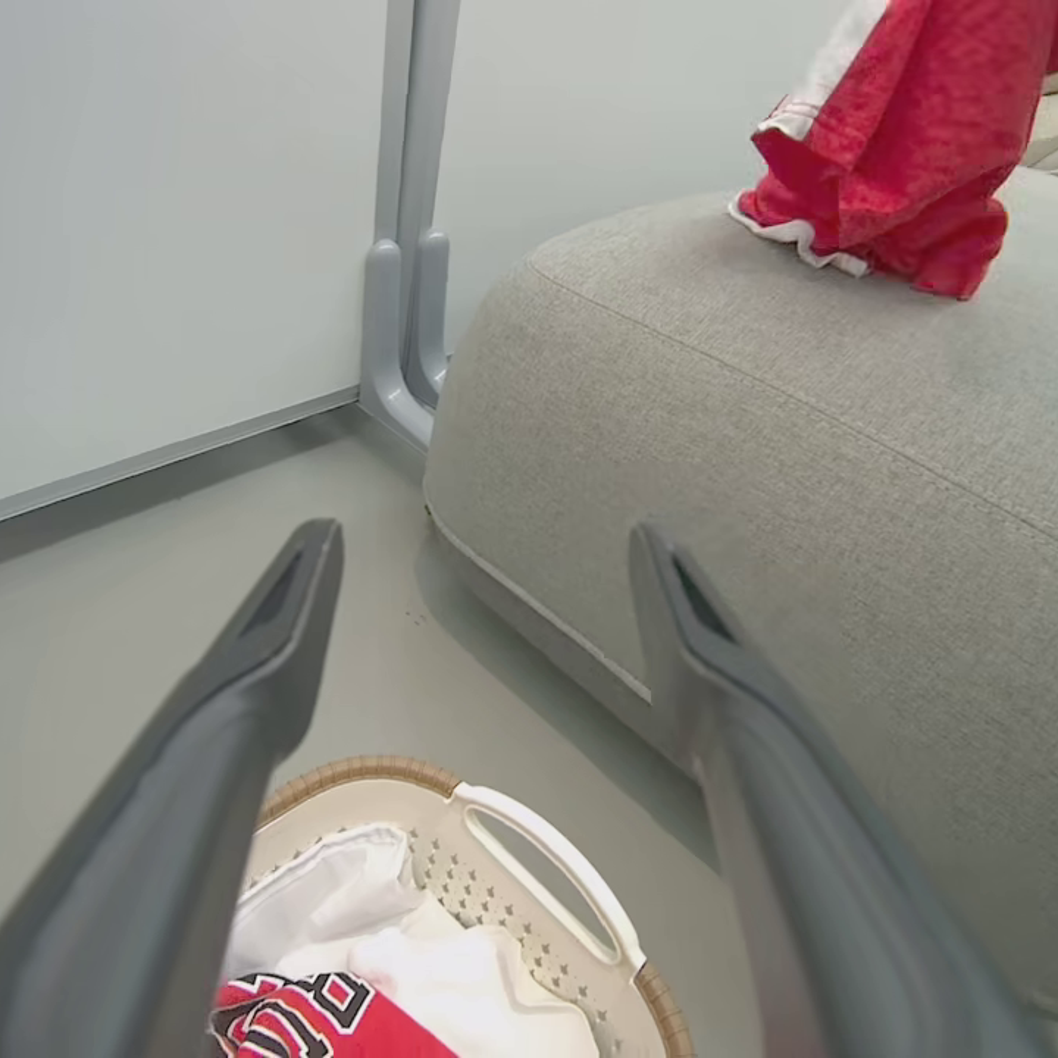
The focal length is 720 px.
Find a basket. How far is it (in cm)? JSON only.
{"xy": [400, 791], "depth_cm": 36.6}
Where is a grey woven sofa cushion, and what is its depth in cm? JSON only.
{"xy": [1027, 501], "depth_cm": 31.9}
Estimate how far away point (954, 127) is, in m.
0.353
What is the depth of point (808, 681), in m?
0.376
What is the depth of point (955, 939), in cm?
5.4
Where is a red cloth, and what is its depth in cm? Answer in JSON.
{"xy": [891, 141], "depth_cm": 37.1}
